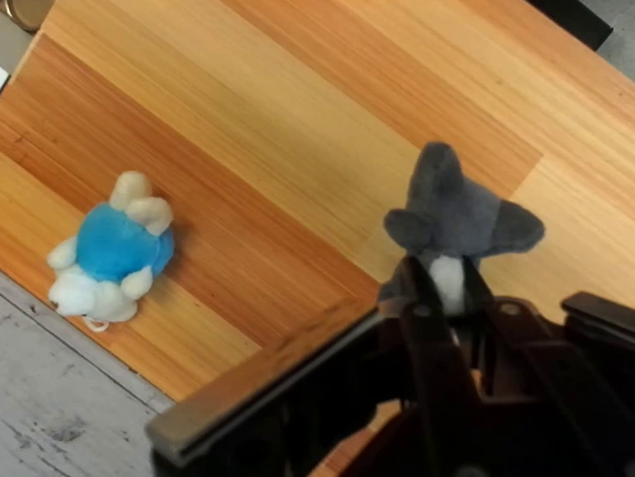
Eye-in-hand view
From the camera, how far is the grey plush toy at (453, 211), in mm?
172 mm
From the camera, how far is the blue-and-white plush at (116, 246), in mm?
208 mm
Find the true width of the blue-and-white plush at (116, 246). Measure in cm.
4 cm
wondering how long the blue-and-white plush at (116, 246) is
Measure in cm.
7 cm
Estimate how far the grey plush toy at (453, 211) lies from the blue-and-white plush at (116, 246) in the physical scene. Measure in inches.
6 in
